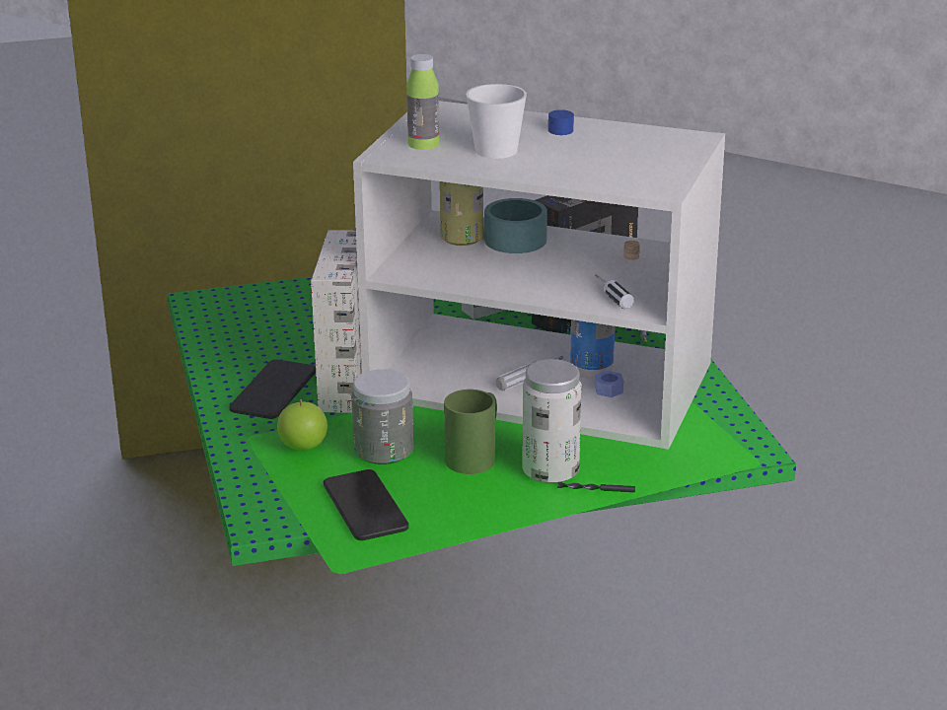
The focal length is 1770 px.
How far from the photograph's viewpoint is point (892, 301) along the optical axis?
4.587m

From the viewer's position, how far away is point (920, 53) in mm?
5069

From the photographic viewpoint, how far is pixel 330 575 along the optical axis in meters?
3.526

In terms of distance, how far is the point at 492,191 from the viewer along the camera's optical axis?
17.213 feet

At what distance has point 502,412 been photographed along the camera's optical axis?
2509 mm

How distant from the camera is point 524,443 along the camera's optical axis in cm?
235.8

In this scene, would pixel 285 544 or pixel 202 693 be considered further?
pixel 202 693

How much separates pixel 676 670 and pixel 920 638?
47.9cm

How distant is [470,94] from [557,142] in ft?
0.479

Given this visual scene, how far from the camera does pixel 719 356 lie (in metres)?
4.327

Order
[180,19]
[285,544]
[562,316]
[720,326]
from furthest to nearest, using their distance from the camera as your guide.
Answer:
[720,326] → [180,19] → [562,316] → [285,544]

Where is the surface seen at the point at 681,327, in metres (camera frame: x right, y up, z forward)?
(0.281, 0.037, 2.392)

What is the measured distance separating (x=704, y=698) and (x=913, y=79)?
254.2 cm

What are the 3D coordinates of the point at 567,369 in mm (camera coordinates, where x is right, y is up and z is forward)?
(124, -19, 2324)

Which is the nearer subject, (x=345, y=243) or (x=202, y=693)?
(x=345, y=243)

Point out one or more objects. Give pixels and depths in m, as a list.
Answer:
- phone (272, 389): 2.582 m
- nut (609, 384): 2.538 m

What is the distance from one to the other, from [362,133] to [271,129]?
0.631 feet

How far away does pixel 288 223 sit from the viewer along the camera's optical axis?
375.9 centimetres
